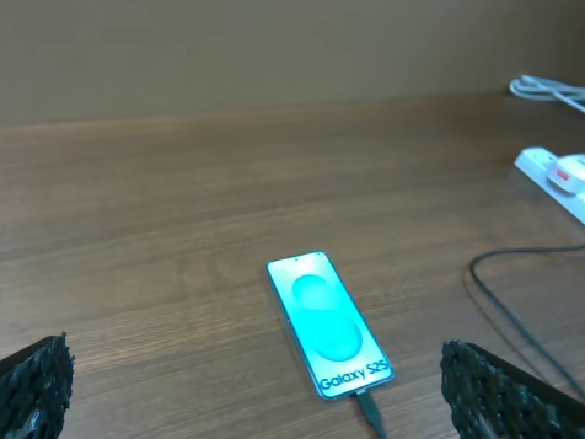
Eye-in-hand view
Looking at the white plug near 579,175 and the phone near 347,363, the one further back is the white plug.
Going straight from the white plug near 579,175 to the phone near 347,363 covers 42.6 cm.
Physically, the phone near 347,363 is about 14.3 cm in length.
